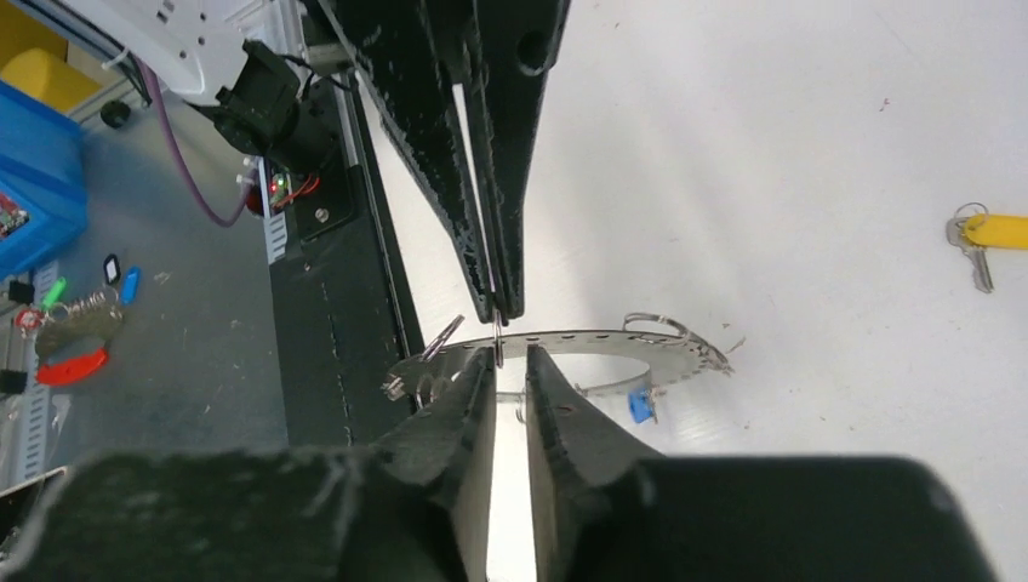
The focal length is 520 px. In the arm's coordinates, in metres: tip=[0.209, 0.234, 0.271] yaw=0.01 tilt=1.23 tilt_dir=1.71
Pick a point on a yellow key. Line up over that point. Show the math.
Yellow key: pixel (997, 230)
Where the gripper would land: (637, 426)
Error right in the image ≈ 0.239 m
Error up in the image ≈ 0.115 m
Image right, in the arm's axes = (cos(yaw), sin(yaw)) = (cos(0.01), sin(0.01)) = (1.000, 0.010)
Image up, in the arm's axes = (-sin(yaw), cos(yaw)) = (-0.010, 1.000)
Move = error right × image right + error up × image up = 0.239 × (1.000, 0.010) + 0.115 × (-0.010, 1.000) = (0.238, 0.117) m
Goal = tip + move = (0.209, 0.234) + (0.238, 0.117) = (0.447, 0.351) m
Distance to move = √(0.238² + 0.117²) = 0.265 m
Lined up already (within 0.02 m)? 0.265 ≥ 0.02, so no
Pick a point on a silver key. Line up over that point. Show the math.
Silver key: pixel (954, 227)
Where the gripper would land: (637, 426)
Error right in the image ≈ 0.221 m
Error up in the image ≈ 0.124 m
Image right, in the arm's axes = (cos(yaw), sin(yaw)) = (cos(0.01), sin(0.01)) = (1.000, 0.010)
Image up, in the arm's axes = (-sin(yaw), cos(yaw)) = (-0.010, 1.000)
Move = error right × image right + error up × image up = 0.221 × (1.000, 0.010) + 0.124 × (-0.010, 1.000) = (0.220, 0.126) m
Goal = tip + move = (0.209, 0.234) + (0.220, 0.126) = (0.429, 0.360) m
Distance to move = √(0.220² + 0.126²) = 0.254 m
Lined up already (within 0.02 m)? 0.254 ≥ 0.02, so no
